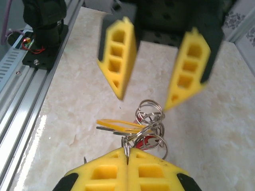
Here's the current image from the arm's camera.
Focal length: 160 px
estimated 3D distance, the point at <232, 11> to the point at <87, 81>: 71.1 cm
the point at <232, 11> distance from viewpoint: 68.1 cm
the point at <32, 93> range from camera: 35.7 cm
line length the point at <6, 94> to the point at <32, 93>: 5.2 cm
foreground pick, the point at <6, 94> vs the point at <145, 43>: the point at <6, 94>
depth reading for the point at <87, 81>: 41.0 cm
d(the point at <136, 156>, the point at <145, 43>): 53.6 cm
